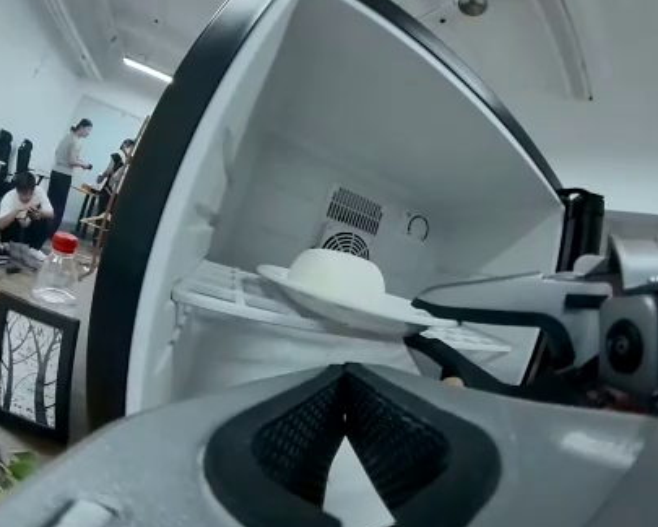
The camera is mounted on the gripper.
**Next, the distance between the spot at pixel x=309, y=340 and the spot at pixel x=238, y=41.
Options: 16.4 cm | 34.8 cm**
34.8 cm

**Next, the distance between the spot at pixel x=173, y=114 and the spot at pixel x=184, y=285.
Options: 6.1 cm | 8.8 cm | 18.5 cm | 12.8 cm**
8.8 cm

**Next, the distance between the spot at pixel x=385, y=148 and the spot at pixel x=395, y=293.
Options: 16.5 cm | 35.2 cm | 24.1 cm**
24.1 cm

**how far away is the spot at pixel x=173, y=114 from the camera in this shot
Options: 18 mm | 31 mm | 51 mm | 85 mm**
85 mm

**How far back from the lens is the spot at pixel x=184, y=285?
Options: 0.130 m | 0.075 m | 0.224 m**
0.130 m

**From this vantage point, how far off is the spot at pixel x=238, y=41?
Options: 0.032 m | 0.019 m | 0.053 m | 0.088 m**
0.088 m

